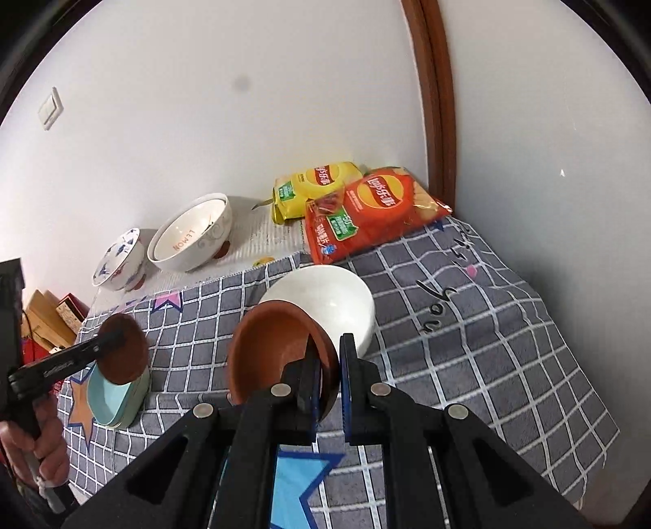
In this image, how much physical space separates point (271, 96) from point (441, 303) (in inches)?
17.71

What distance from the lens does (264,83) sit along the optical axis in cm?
34.8

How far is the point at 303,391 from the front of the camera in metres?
0.078

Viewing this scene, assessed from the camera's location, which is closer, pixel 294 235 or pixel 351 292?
pixel 351 292

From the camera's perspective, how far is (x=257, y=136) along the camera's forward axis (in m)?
0.425

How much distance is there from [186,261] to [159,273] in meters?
0.157

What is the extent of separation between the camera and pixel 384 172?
0.347 m

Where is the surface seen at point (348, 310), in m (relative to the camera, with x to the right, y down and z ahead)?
(0.018, 0.034, 0.255)

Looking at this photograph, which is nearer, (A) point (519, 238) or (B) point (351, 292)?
(B) point (351, 292)

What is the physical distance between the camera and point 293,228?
42.8cm

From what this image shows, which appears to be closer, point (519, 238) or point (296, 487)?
point (296, 487)

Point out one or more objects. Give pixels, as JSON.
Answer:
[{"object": "boxes", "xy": [53, 313]}]

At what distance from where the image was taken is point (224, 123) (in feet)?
1.276

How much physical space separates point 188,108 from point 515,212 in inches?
24.65

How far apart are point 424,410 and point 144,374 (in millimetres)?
373

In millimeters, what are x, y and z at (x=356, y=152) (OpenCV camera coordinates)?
(55, -266, 485)

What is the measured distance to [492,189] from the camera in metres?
0.373

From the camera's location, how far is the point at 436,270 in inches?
11.41
